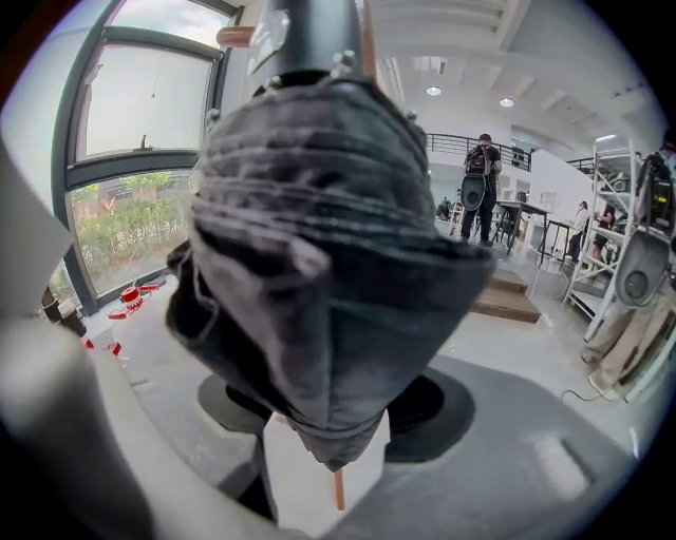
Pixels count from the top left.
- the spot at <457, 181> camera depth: 4.5m
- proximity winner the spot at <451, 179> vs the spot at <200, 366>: The spot at <200, 366>
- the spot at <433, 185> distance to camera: 5.3m
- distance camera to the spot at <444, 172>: 4.9m
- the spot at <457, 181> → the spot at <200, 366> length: 7.3m
